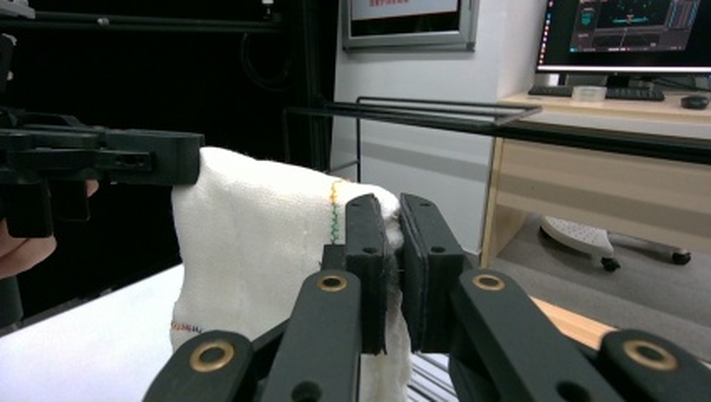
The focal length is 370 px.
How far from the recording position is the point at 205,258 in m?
0.173

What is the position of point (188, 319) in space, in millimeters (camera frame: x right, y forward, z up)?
(-82, 179, -58)

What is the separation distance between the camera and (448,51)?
140.2cm

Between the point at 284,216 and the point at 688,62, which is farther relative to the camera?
the point at 688,62

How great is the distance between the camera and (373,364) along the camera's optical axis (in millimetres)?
98

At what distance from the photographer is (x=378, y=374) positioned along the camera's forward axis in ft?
0.317

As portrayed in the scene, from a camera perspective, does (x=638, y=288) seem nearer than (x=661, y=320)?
No

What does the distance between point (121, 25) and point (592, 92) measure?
1.514 metres

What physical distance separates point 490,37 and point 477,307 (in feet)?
4.747

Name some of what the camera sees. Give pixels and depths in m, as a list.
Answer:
- towel (252, 243): 0.161 m

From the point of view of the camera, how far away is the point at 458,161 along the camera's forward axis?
1.524 m

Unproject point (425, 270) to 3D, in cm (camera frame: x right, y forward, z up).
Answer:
(1.5, 7.7, -1.5)

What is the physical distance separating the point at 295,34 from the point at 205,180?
143.6cm

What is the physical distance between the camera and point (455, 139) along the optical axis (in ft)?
4.942

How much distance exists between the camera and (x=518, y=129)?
1038mm

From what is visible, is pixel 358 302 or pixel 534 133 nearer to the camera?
pixel 358 302

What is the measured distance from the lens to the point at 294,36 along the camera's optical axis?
4.759 ft

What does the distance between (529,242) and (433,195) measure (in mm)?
616
